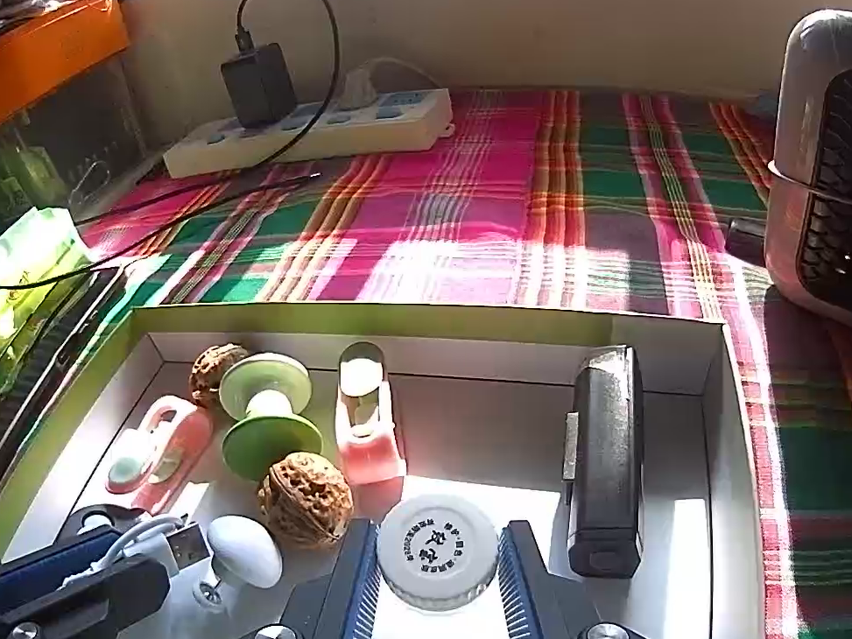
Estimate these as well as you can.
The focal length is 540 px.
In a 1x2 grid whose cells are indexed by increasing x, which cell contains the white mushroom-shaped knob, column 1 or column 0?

column 0

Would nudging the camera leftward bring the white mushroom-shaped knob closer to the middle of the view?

yes

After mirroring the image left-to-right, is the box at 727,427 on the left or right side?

left

